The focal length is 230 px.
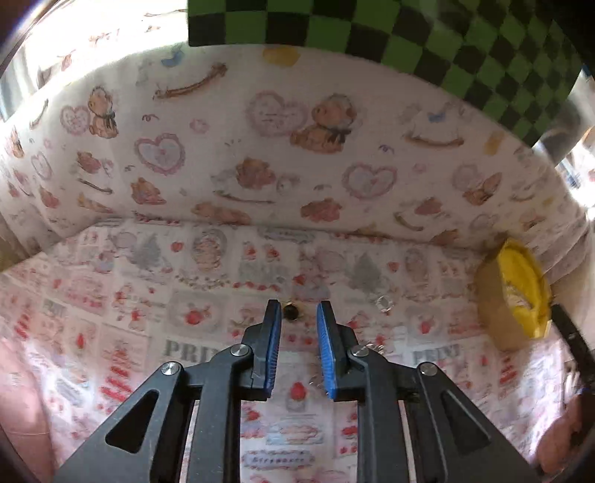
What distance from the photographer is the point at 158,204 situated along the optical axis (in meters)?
0.152

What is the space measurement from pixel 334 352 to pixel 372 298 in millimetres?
94

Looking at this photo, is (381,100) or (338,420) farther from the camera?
(338,420)

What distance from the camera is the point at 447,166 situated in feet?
0.385

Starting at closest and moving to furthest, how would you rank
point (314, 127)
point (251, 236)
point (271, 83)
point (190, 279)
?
point (271, 83), point (314, 127), point (190, 279), point (251, 236)

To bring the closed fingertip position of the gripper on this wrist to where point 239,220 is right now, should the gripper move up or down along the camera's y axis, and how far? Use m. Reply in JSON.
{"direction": "up", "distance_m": 0.056}

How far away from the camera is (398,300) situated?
0.549ft

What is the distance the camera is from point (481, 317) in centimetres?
16.6

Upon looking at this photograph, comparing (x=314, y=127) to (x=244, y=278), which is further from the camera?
(x=244, y=278)

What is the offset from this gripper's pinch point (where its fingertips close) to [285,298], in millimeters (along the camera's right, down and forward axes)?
(-7, 0, 24)

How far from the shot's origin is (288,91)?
8.6cm

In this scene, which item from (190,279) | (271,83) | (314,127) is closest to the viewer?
(271,83)

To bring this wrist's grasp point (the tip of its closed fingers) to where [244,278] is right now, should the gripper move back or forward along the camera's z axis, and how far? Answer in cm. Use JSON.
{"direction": "forward", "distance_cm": 2.6}

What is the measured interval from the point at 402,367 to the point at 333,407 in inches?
3.12

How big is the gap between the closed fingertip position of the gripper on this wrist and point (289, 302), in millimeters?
24

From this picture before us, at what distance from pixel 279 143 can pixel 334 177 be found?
0.042 metres

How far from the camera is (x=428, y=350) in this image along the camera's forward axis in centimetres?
14.8

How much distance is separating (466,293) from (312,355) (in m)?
0.167

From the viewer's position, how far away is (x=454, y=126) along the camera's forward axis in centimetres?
9.1

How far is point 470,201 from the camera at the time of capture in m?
0.142

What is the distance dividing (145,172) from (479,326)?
313 millimetres

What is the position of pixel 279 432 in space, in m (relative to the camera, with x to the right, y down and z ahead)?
(-0.010, 0.114, 0.107)

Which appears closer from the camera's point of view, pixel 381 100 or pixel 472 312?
pixel 381 100

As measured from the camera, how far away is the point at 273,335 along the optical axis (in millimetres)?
87

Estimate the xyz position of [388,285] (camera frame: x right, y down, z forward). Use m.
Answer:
(0.074, 0.031, 0.172)

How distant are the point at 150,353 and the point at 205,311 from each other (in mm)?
51

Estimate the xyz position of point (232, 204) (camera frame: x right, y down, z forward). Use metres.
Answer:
(-0.045, -0.031, 0.155)
